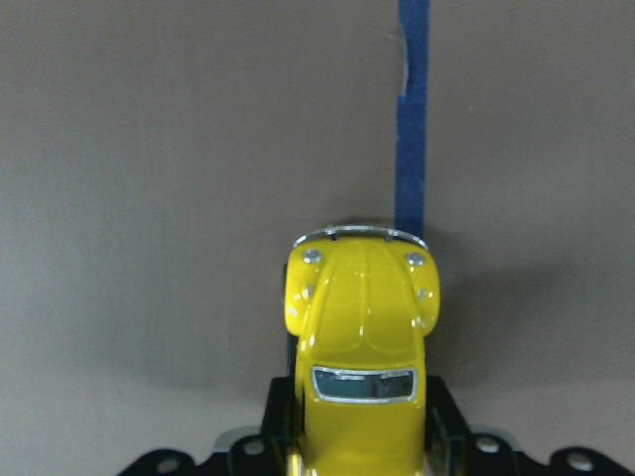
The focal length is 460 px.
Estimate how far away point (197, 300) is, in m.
0.159
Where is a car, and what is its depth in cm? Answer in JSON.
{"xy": [362, 297], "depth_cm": 12.8}
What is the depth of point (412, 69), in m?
0.149
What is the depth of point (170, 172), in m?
0.153
